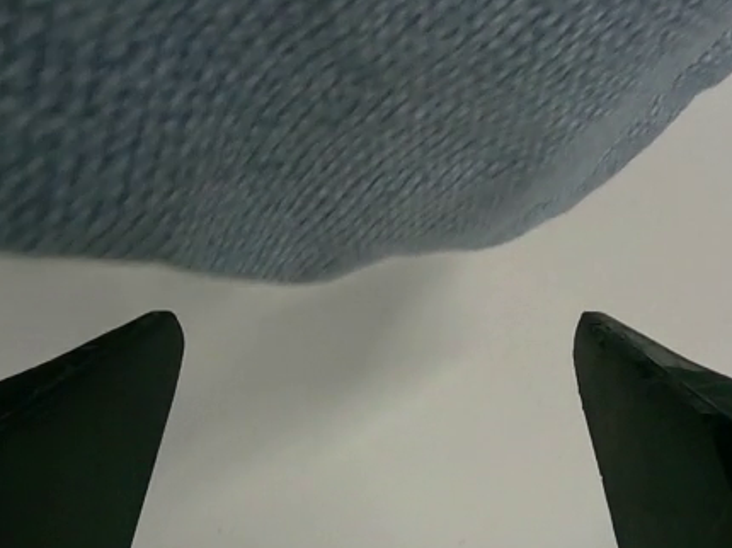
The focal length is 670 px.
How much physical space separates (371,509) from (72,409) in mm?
190

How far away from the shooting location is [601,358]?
0.13 meters

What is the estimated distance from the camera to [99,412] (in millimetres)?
115

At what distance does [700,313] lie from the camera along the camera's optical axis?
0.780 ft

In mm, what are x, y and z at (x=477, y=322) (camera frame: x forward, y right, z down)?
(230, 39, 17)

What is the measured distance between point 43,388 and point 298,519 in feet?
0.62

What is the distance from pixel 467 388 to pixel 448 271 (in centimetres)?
5.2

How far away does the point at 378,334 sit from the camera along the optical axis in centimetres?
22.9

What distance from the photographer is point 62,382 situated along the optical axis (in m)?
0.11

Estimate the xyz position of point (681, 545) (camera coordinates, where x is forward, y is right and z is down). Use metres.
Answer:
(0.094, 0.045, 0.039)

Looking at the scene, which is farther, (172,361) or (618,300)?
(618,300)

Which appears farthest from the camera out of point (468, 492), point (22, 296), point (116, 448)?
point (468, 492)

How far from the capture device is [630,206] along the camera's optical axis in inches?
8.33

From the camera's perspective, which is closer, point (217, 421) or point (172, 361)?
point (172, 361)

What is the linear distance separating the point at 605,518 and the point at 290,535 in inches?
5.41

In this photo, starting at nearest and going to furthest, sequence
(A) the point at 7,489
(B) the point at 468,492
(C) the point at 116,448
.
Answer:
(A) the point at 7,489
(C) the point at 116,448
(B) the point at 468,492

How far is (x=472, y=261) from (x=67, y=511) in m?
0.14

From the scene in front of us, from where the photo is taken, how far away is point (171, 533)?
27.0 centimetres

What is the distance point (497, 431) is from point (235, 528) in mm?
112

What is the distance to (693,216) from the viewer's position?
0.22 metres

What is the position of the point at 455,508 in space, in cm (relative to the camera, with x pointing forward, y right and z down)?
(27.8, 3.7, 9.8)

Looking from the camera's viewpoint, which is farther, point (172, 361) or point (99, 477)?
point (172, 361)

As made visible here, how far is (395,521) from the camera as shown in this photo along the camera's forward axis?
0.916 ft
